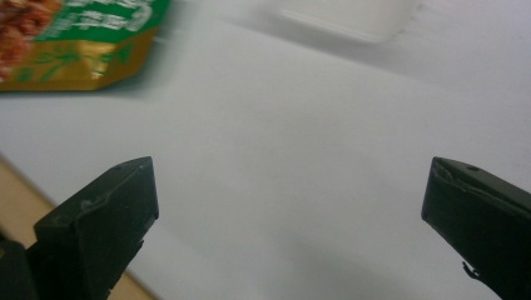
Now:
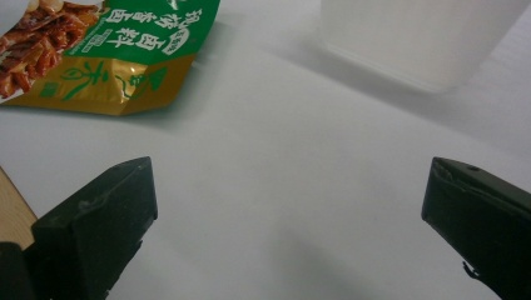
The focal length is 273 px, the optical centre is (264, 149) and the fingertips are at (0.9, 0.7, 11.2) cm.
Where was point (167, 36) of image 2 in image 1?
[130, 15]
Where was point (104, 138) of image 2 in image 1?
[82, 111]
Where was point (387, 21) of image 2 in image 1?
out of view
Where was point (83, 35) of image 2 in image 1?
[51, 21]
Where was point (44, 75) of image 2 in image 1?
[19, 62]
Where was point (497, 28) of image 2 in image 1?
out of view
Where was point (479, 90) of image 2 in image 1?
[416, 36]
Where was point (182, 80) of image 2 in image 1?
[146, 51]
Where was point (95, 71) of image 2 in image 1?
[66, 53]
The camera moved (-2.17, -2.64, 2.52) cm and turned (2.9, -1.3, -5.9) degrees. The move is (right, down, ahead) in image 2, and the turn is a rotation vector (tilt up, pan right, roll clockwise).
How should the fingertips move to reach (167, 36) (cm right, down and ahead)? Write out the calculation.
Match in image 1: (130, 15)
Lens distortion: small, but the shift is too small to rely on once the turn is undone
Depth by eye ≈ 25.7 cm
Right of the camera = (x − centre x) × depth ÷ focal length = (167 − 264) × 25.7 ÷ 273 = -9.1 cm
Down from the camera = (y − centre y) × depth ÷ focal length = (36 − 149) × 25.7 ÷ 273 = -10.6 cm
Offset = (right, down, depth) − fingertips = (-9.1, -10.6, 25.7) − (0.9, 0.7, 11.2) = (-10.0, -11.3, 14.5) cm
Would the fingertips close on that exact spot? no
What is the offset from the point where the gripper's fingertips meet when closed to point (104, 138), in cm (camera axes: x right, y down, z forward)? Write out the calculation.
Match in image 1: (82, 111)
Lens distortion: small
Corrected for the turn = (82, 111) rotated by (-2.9, 1.3, 5.9) degrees = (96, 108)
Parallax in y = 108 − 138 = -30 px
Pixels from centre = 108 − 149 = -41 px
Depth = (focal length × move down − pixels from centre × move ahead) ÷ parallax = (273 × (-2.64) − (-41) × 2.52) ÷ (-30) = (-720.72 − (-103.32)) ÷ (-30) = -617.4 ÷ (-30) = 20.6 cm
Right of the camera = (x − centre x) × depth ÷ focal length = (104 − 264) × 20.6 ÷ 273 = -12.1 cm
Down from the camera = (y − centre y) × depth ÷ focal length = (138 − 149) × 20.6 ÷ 273 = -0.8 cm
Offset = (right, down, depth) − fingertips = (-12.1, -0.8, 20.6) − (0.9, 0.7, 11.2) = (-13.0, -1.5, 9.4) cm
Would the fingertips close on that exact spot? no
